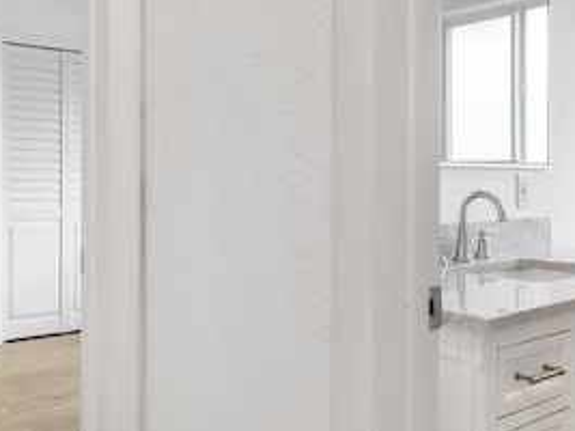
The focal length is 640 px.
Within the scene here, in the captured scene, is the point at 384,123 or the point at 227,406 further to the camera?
the point at 227,406

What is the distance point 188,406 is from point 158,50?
25.2 inches

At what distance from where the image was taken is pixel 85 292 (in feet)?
4.12

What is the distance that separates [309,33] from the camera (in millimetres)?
879

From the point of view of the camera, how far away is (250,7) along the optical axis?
3.18ft

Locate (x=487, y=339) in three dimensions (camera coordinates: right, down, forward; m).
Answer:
(0.37, 0.23, 1.24)

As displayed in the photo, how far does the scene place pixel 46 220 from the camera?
163 inches

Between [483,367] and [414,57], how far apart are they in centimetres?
67

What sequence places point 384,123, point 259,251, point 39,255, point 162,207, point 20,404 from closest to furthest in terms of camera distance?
point 384,123, point 259,251, point 162,207, point 20,404, point 39,255

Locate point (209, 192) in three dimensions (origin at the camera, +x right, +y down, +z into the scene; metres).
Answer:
(-0.13, -0.04, 1.07)

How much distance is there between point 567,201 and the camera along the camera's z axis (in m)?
2.56

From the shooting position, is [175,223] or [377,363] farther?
[175,223]

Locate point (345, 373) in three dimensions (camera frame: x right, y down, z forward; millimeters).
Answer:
(73, 201, 841)

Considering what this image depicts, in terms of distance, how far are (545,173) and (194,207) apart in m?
1.77

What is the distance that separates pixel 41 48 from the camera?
400 cm

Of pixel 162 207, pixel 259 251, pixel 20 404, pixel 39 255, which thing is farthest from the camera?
pixel 39 255

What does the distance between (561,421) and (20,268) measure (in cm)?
346

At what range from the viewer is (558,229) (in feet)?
8.33

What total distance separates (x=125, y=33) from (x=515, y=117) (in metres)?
1.60

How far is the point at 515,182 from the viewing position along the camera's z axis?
233cm

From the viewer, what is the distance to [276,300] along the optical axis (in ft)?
3.14

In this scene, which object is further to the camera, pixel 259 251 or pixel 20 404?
pixel 20 404

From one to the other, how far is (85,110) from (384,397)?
0.79m
